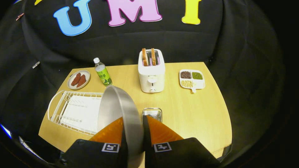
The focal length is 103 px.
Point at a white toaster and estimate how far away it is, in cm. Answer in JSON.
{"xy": [151, 75], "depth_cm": 41.4}
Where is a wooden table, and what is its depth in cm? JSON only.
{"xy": [197, 112], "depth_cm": 38.3}
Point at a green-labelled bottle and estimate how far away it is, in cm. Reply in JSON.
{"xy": [102, 72], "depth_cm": 50.9}
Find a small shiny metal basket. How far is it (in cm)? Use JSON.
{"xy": [152, 113], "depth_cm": 37.9}
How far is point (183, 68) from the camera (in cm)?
61.5
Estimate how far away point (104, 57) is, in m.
0.761
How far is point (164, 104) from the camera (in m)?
0.448
